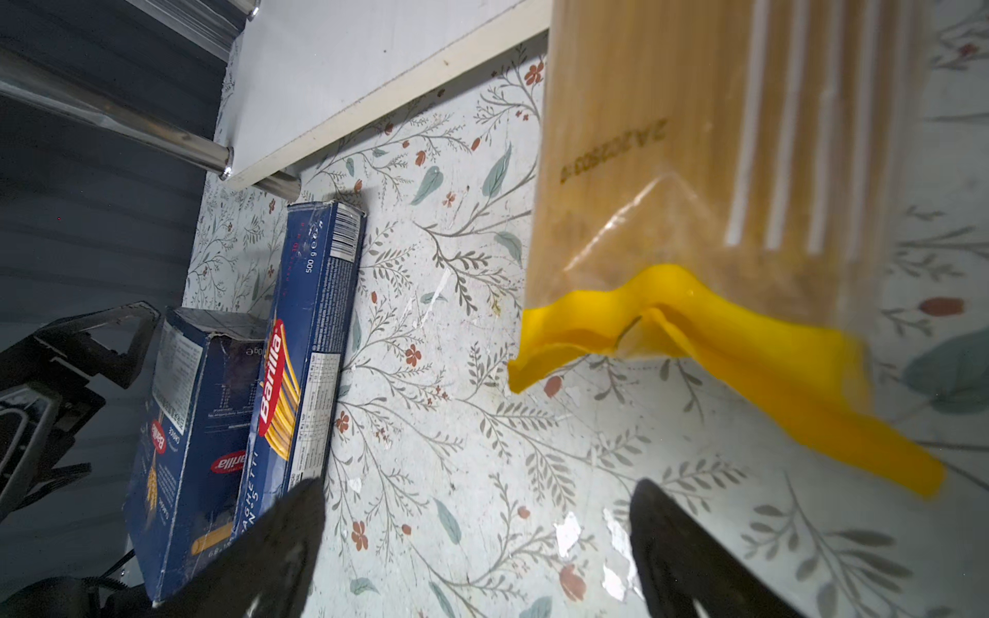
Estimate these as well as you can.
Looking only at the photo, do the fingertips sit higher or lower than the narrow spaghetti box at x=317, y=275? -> lower
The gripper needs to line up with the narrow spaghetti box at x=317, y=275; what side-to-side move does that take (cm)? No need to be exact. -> 12 left
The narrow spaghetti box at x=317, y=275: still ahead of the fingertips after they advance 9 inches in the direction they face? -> no
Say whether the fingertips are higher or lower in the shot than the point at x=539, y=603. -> higher
